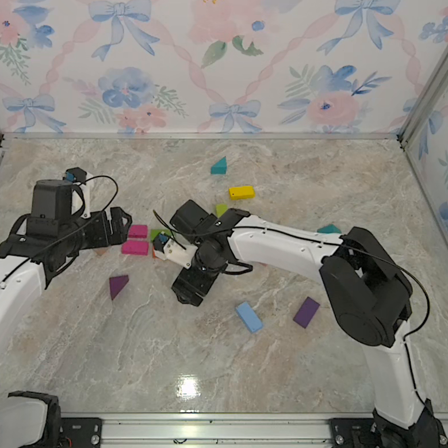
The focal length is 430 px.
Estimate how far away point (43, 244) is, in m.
0.608
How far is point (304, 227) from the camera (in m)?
1.047
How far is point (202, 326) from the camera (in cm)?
89.0
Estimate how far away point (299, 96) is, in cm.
117.0
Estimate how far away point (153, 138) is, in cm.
124.2
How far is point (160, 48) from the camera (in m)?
1.056
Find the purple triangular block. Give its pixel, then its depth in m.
(116, 283), 0.942 m
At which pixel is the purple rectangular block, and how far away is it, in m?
(305, 314), 0.904 m
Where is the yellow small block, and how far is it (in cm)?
(236, 194), 109.8 cm
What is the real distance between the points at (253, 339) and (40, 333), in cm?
43.5
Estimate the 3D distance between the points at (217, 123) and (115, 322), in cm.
62.8
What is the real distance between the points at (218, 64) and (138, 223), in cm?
44.8
